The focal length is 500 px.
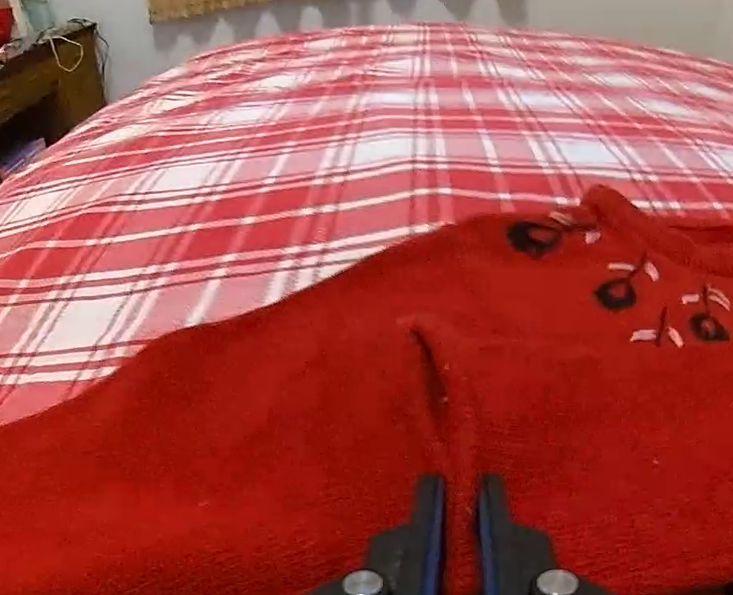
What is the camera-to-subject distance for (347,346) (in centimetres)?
19.5

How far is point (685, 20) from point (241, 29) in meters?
1.874

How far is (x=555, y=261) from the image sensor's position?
9.14 inches

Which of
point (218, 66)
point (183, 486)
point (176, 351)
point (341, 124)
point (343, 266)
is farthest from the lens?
point (218, 66)

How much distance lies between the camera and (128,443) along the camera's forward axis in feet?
0.550

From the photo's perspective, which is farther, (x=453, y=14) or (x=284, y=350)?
(x=453, y=14)

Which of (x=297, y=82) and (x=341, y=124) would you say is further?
(x=297, y=82)

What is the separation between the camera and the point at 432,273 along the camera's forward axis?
0.225 metres

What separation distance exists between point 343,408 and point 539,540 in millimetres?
95

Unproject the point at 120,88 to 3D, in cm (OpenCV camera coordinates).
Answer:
(-119.5, -100.7, 197.6)

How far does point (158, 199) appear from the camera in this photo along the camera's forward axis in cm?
35.5

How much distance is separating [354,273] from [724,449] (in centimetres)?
17.6

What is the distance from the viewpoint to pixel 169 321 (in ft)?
0.788

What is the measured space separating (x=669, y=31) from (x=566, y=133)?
1.918 meters

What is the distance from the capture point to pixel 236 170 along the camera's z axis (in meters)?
0.376

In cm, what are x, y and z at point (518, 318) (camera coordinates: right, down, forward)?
(6.3, 0.8, 19.7)

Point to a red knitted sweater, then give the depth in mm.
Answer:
(634, 394), 157 mm

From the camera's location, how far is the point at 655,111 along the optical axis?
463mm

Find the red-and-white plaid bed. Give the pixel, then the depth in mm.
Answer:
(313, 154), 382 mm
